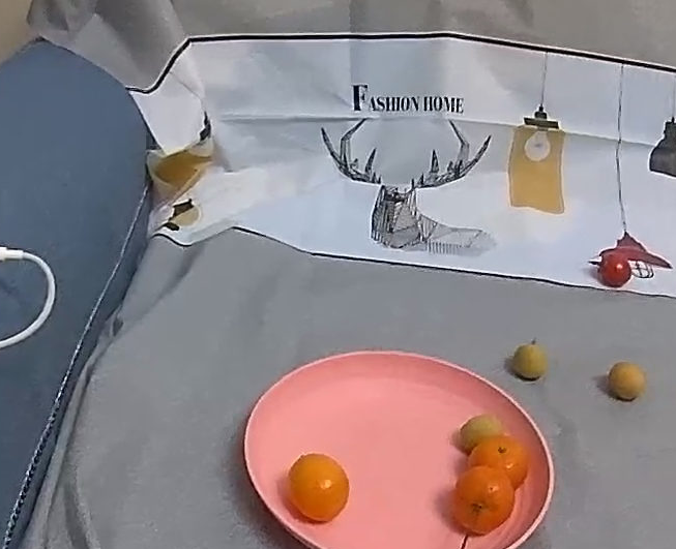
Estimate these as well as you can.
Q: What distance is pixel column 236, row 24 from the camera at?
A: 78.2 cm
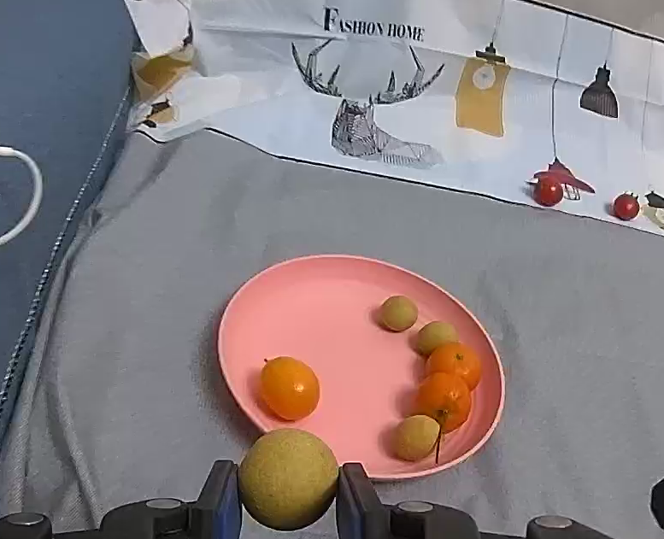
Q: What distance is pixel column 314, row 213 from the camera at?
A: 58.1 cm
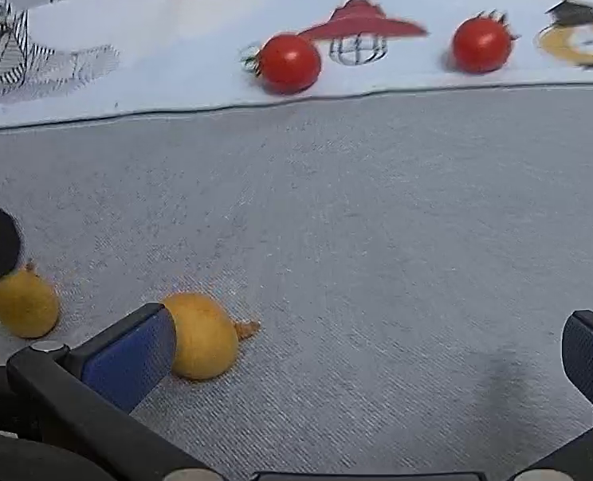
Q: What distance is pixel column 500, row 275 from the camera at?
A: 21.0 cm
